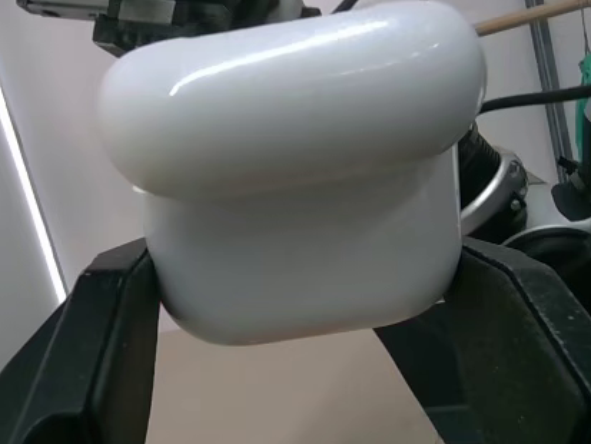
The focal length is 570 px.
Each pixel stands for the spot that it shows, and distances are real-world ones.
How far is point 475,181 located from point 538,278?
0.769ft

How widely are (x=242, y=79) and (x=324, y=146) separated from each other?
0.52 inches

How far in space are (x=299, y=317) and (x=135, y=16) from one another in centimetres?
10.3

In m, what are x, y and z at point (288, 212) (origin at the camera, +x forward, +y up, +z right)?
(0.084, 0.001, -0.001)

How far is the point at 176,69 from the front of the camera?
7.0cm

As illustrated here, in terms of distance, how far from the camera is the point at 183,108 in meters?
0.07

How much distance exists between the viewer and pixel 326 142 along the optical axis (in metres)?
0.07

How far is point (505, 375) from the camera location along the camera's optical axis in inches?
3.01

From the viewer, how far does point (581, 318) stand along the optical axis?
0.230ft

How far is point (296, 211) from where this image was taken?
84 millimetres

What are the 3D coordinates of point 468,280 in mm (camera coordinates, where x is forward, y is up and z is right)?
(89, -9, 26)

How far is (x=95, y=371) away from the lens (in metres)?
0.06

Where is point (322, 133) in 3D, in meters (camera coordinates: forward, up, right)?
(0.071, 0.011, 0.003)

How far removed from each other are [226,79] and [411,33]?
0.076 ft

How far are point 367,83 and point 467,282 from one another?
0.04m

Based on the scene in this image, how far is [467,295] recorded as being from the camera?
8.9cm

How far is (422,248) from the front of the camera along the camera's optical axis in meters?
0.09
